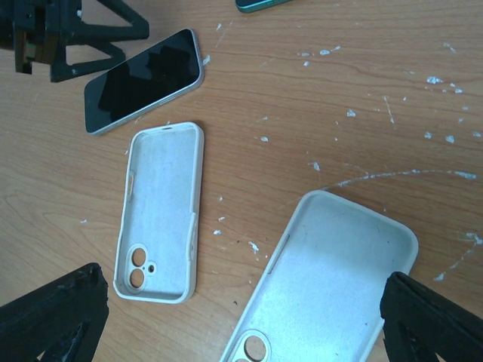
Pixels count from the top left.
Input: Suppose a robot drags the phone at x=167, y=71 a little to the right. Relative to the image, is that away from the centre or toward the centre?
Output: toward the centre
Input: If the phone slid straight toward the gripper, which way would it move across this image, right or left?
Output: right
